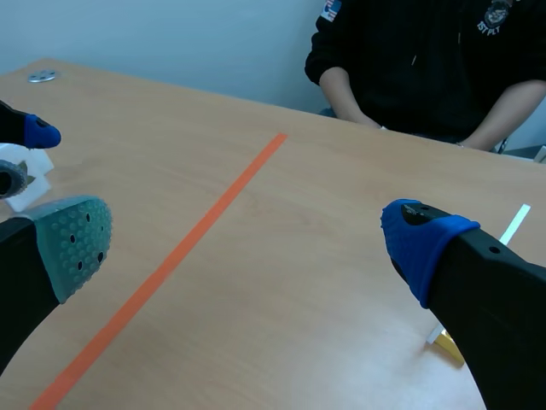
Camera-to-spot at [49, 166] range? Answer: 0.551 m
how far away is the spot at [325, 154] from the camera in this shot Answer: 0.584 m
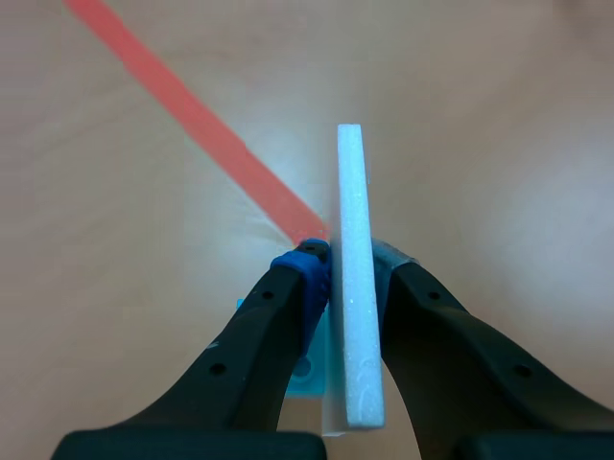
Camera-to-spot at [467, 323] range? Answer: 0.077 m
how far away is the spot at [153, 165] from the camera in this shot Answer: 0.207 m
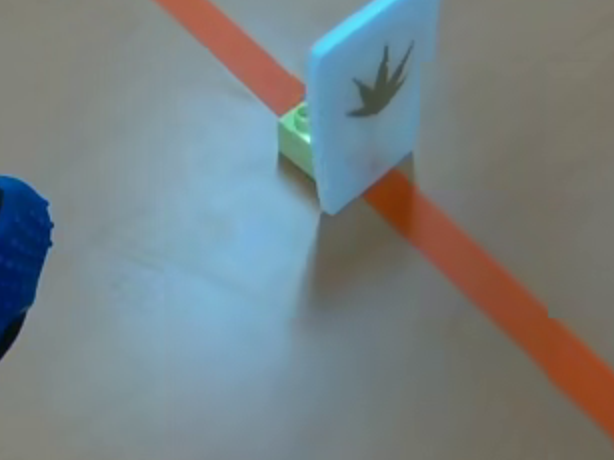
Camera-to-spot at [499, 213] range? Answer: 0.303 m
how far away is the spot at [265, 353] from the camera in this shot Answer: 0.270 m
